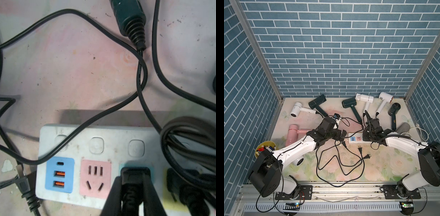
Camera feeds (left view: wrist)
the black plug @ <135, 172> range from camera: 95 mm
range to the power strip @ <115, 134>: 122 mm
pixel <56, 154> depth: 144 mm
farther object (pixel <72, 33> | pixel <140, 154>): Pixel <72, 33>
